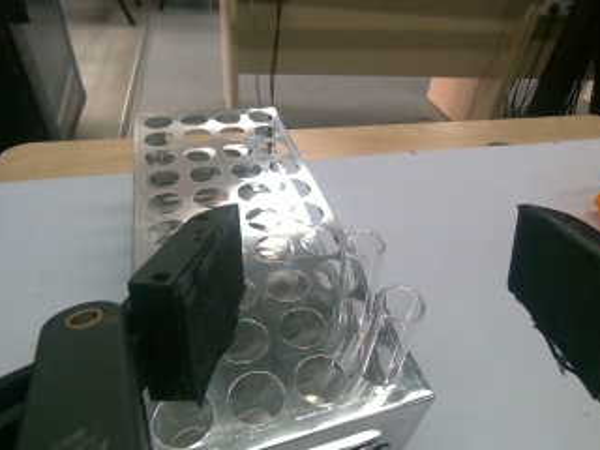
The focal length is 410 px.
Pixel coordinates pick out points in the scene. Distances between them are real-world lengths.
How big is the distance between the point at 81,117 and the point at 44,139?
23.51 inches

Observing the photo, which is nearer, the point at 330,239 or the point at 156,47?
the point at 330,239

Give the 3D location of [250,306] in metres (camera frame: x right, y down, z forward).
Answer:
(-0.020, 0.034, 0.171)

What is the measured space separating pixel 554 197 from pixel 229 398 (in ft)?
1.224

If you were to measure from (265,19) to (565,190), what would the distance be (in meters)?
1.244

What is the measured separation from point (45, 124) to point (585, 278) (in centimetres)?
152.7

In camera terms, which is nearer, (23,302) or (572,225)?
(572,225)

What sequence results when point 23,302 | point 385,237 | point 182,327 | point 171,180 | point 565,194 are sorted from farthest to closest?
point 565,194
point 385,237
point 23,302
point 171,180
point 182,327

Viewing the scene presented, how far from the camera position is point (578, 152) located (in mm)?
455

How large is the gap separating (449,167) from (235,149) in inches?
9.50

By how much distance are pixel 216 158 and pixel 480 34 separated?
5.243 feet

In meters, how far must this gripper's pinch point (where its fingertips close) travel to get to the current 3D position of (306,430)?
0.072

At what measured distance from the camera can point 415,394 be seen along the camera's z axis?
14.5cm

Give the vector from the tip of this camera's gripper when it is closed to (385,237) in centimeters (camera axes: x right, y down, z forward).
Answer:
(4.9, 0.8, 21.0)

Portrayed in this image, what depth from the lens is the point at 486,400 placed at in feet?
0.720

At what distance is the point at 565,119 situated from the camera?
1.895 ft

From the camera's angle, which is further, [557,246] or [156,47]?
[156,47]

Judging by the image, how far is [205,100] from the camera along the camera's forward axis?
2.095 m

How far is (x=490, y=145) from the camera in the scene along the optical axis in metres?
0.497

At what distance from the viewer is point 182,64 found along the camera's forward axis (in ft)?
8.112

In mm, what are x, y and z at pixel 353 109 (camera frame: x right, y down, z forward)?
(283, -605, 2120)

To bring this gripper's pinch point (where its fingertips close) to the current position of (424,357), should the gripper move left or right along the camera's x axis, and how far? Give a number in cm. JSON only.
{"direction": "right", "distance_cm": 5.6}

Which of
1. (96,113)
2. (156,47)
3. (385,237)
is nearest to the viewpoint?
(385,237)

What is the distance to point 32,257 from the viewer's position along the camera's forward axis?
28.7cm

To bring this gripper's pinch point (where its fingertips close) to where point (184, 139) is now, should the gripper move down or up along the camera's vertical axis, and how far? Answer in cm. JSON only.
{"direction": "up", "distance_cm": 5.8}

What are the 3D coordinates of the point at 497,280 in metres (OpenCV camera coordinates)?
(0.147, 0.041, 0.291)

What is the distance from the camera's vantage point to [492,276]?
0.293 m
